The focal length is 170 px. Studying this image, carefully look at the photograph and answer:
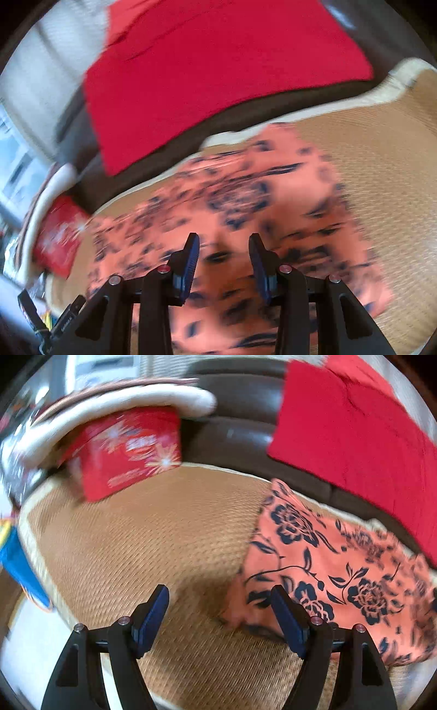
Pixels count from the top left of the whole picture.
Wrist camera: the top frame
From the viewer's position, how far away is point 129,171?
0.474 meters

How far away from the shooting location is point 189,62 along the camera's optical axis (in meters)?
0.324

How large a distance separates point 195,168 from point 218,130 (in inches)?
6.61

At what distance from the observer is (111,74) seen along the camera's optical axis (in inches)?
14.53

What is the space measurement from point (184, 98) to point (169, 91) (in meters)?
0.052

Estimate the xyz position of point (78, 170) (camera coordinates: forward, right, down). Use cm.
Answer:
(54.0, -63.7, -9.4)

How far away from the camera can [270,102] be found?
0.327 m

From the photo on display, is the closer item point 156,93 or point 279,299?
point 279,299

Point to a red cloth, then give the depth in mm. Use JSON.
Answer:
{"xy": [219, 76], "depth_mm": 324}

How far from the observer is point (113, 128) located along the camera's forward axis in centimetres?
42.7

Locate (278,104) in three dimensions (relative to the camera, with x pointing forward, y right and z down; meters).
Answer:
(0.325, 0.128, -0.198)

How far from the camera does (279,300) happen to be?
0.199 ft

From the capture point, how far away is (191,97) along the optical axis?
0.355 metres

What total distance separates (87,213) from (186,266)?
718 millimetres

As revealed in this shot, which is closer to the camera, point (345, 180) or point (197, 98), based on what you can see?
point (345, 180)

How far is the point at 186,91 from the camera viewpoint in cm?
35.2

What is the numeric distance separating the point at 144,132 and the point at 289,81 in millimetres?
395
